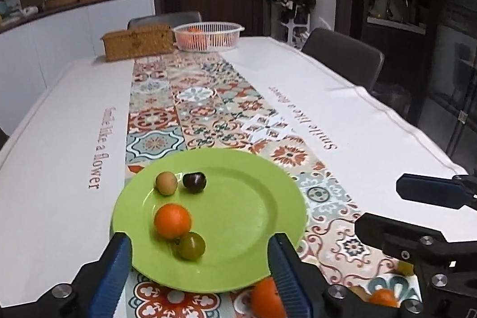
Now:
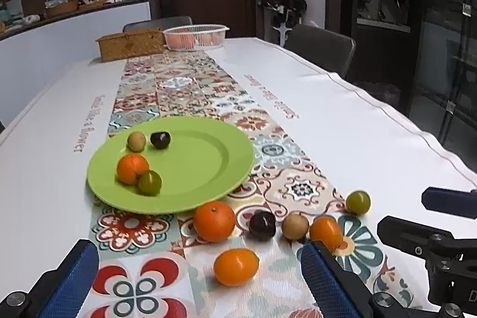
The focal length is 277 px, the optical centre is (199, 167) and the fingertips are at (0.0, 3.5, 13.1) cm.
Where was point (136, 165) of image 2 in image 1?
[177, 221]
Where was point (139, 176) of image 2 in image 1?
[179, 238]
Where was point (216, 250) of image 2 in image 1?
out of view
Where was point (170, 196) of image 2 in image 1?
[217, 264]
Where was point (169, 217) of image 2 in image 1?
[220, 292]
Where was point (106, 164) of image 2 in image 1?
[134, 212]
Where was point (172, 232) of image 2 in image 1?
[225, 308]
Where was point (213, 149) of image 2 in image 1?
[256, 196]
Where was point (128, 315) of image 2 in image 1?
out of view
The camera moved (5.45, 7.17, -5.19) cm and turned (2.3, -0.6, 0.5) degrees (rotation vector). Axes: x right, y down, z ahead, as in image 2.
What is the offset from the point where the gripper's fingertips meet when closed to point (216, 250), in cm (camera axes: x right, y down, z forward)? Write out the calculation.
In image 1: out of view, so can't triangulate
Depth by eye: about 25.2 cm
Right of the camera: about 1.5 cm
Down from the camera: about 7.9 cm
Offset = (right, down, depth) - fingertips = (1.5, 7.9, 25.2) - (0.0, 3.5, 13.1) = (1.5, 4.4, 12.1) cm
Between the fingers? no
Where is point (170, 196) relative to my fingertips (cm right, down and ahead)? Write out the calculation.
In image 1: (217, 264)
Lens distortion: small
Without the rotation = (217, 264) rotated by (-2.3, 0.6, -0.5) degrees = (221, 277)
Disparity in y = 277 - 196 = 81 px
Pixels from centre = 277 - 167 = 110 px
Depth = (focal length * move down - pixels from centre * move ahead) / disparity = (277 * 7.17 - 110 * (-5.19)) / 81 = (1986.09 - (-570.9)) / 81 = 2556.99 / 81 = 31.6 cm
Right of the camera = (x - centre x) * depth / focal length = (170 - 199) * 31.6 / 277 = -3.3 cm
Down from the camera = (y - centre y) * depth / focal length = (196 - 167) * 31.6 / 277 = 3.3 cm
Offset = (right, down, depth) - fingertips = (-3.3, 3.3, 31.6) - (0.0, 3.5, 13.1) = (-3.3, -0.2, 18.5) cm
Between the fingers? no
